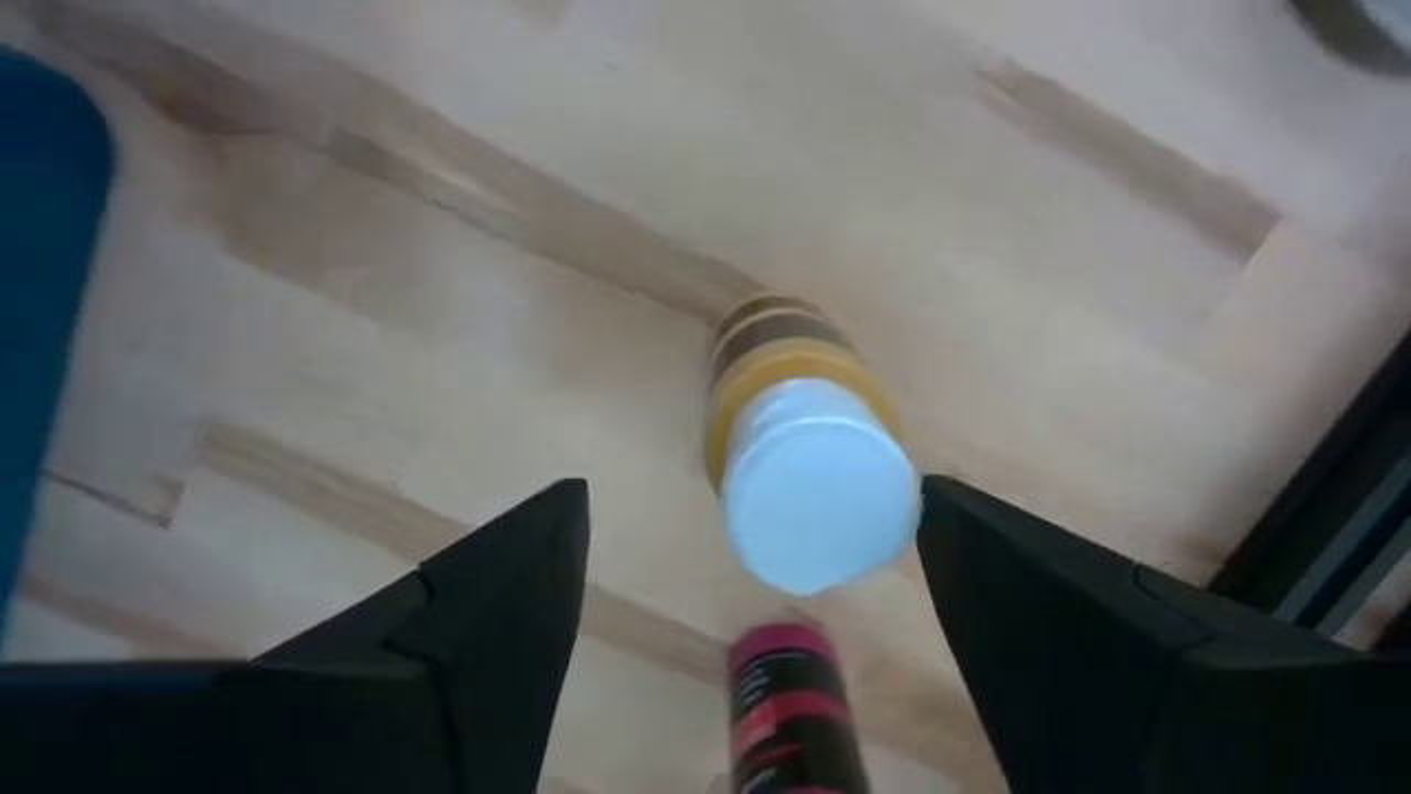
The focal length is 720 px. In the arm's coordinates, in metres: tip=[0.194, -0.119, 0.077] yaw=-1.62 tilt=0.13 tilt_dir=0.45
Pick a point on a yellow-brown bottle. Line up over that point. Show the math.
Yellow-brown bottle: at (794, 409)
Going straight down, the gripper lands at: (772, 513)
Gap right in the picture ~ 0.003 m
Gap up in the picture ~ 0.018 m
Picture right, in the arm's axes = (cos(yaw), sin(yaw)) = (cos(-1.62), sin(-1.62)) = (-0.049, -0.999)
Picture up, in the arm's axes = (-sin(yaw), cos(yaw)) = (0.999, -0.049)
Move = gap right * picture right + gap up * picture up = 0.003 * (-0.049, -0.999) + 0.018 * (0.999, -0.049) = (0.018, -0.004) m
New position = tip + move = (0.194, -0.119) + (0.018, -0.004) = (0.212, -0.123) m
Distance to move = sqrt(0.018**2 + (-0.004)**2) = 0.018 m
Lined up to begin with (within 0.02 m)? 0.018 < 0.02, so yes
